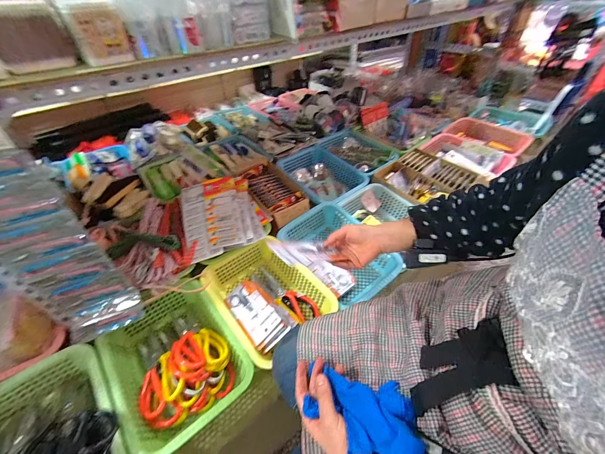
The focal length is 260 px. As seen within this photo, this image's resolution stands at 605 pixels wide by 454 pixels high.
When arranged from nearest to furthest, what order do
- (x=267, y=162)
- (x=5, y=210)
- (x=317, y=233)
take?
1. (x=5, y=210)
2. (x=317, y=233)
3. (x=267, y=162)

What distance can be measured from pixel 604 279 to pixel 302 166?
874 mm

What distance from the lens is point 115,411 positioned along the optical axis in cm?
44.4

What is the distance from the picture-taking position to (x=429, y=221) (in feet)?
1.409

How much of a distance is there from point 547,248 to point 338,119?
99.2 cm

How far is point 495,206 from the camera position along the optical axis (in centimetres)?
38.9

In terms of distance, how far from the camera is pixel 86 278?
0.498 m

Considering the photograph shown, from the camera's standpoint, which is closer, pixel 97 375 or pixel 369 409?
pixel 369 409

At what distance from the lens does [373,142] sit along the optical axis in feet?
3.596

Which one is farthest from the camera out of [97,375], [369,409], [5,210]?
[97,375]

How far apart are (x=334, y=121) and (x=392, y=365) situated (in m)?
0.955

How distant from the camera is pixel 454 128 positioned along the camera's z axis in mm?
1183

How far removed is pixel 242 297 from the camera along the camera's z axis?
609 mm

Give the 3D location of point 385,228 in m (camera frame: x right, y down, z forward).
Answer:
(0.151, 0.003, 0.474)

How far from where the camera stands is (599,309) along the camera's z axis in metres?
0.180

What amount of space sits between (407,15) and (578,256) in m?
0.793

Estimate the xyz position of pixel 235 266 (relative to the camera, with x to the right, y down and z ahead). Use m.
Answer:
(-0.181, 0.108, 0.708)

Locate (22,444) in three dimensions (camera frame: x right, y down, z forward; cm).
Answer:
(-43.8, 34.1, 40.8)

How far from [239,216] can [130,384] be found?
16.84 inches

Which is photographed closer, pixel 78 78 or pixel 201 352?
pixel 78 78

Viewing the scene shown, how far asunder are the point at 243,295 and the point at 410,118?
1035mm

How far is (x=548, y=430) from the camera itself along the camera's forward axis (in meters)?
0.261

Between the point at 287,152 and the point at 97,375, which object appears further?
the point at 287,152
